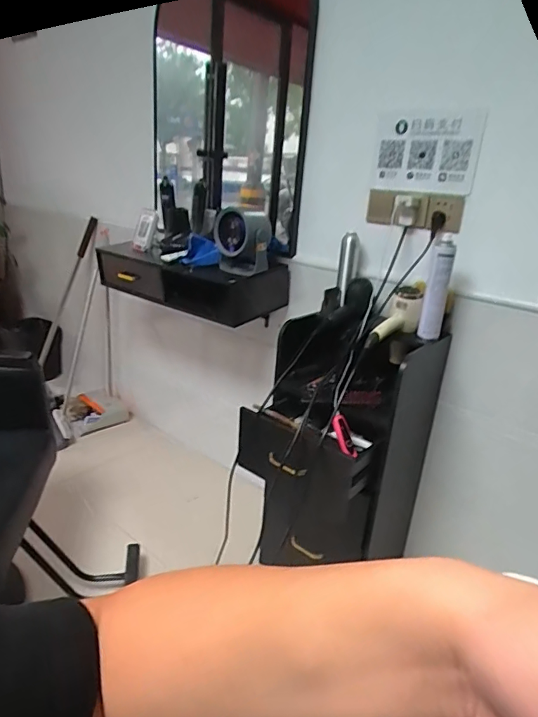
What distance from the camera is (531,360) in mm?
1103

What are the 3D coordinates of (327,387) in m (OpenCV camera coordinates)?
(0.143, 0.071, 1.146)

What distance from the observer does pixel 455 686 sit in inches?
6.13

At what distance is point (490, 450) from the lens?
3.921 feet

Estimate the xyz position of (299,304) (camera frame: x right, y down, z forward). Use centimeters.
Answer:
(9.7, -17.0, 148.4)

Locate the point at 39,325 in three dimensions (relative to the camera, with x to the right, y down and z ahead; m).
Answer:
(-1.159, -0.168, 2.363)

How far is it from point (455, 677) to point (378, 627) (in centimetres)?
2.9

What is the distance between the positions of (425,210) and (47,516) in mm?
1699

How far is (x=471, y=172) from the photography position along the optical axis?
1112 millimetres

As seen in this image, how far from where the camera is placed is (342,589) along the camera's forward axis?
0.639 feet

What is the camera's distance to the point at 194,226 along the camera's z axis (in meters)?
1.88

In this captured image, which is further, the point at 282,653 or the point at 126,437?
the point at 126,437

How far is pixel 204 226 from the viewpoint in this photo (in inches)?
73.75

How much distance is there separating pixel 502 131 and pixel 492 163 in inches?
2.60

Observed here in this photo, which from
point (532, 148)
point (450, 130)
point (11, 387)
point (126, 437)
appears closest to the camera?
point (532, 148)

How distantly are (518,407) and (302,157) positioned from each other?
91.8cm

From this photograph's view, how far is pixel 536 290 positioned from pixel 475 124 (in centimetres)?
40.6

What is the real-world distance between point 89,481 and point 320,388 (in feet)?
3.73

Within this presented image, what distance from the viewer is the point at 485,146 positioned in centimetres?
107.5

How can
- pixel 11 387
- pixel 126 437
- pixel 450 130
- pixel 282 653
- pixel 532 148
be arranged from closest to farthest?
pixel 282 653 → pixel 532 148 → pixel 450 130 → pixel 11 387 → pixel 126 437

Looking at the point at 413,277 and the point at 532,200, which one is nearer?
the point at 532,200

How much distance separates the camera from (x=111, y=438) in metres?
1.97

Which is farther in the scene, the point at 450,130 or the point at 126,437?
the point at 126,437
